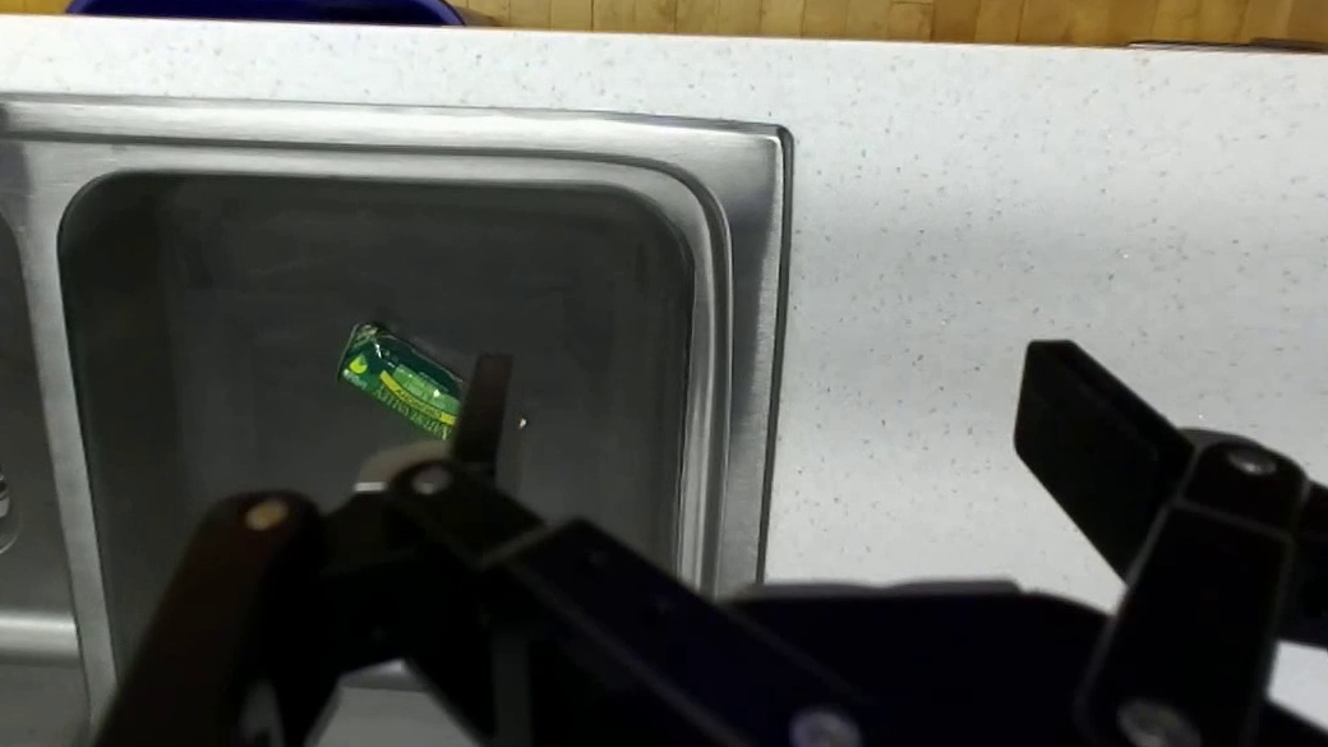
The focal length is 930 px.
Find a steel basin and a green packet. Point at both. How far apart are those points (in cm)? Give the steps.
Steel basin: at (77, 272), depth ≈ 53.9 cm
Green packet: at (388, 368), depth ≈ 65.8 cm
Difference in the image plane ≈ 16.8 cm
Depth difference = 65.8 - 53.9 = 11.9 cm
Distance = sqrt(difference in the image plane^2 + depth difference^2) = sqrt(16.8^2 + 11.9^2) = 20.6 cm
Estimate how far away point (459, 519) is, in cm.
10.5
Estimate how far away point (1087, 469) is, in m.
0.140
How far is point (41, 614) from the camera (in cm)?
72.6
